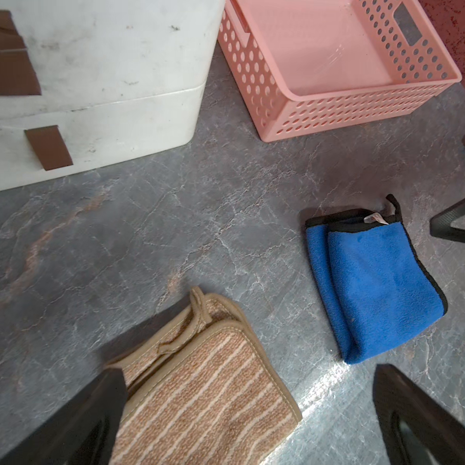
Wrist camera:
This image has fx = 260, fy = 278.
Pointing the fingers straight at the beige striped cloth near x=211, y=409 calls for a shift of 1 in left and 5 in down.
